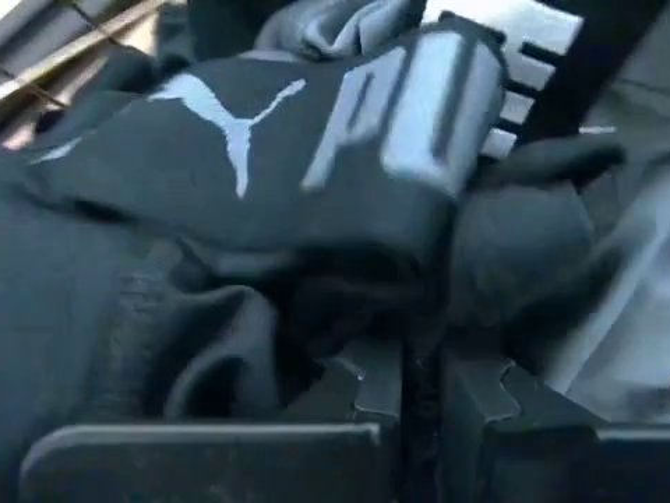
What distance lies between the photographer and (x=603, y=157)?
0.09 m

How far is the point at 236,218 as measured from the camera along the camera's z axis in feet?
0.34

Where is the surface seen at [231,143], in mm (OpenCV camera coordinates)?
(-24, -26, 110)

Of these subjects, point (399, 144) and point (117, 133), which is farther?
point (117, 133)

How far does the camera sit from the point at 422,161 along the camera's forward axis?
0.09m

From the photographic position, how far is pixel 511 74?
0.300 feet

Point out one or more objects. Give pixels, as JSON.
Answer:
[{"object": "pale logo", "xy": [337, 113]}]

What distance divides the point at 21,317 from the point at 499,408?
3.81 inches

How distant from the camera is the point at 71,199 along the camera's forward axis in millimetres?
109

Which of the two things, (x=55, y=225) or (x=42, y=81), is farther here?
(x=42, y=81)

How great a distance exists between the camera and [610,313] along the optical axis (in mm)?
95

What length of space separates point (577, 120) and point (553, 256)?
31 mm

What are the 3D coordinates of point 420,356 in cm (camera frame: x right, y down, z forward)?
(1.7, 2.1, 8.8)

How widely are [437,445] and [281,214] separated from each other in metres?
0.06

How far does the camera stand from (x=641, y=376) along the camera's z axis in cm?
10.9

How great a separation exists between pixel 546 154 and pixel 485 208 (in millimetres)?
19

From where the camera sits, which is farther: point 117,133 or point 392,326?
point 117,133

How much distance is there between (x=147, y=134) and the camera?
4.44 inches
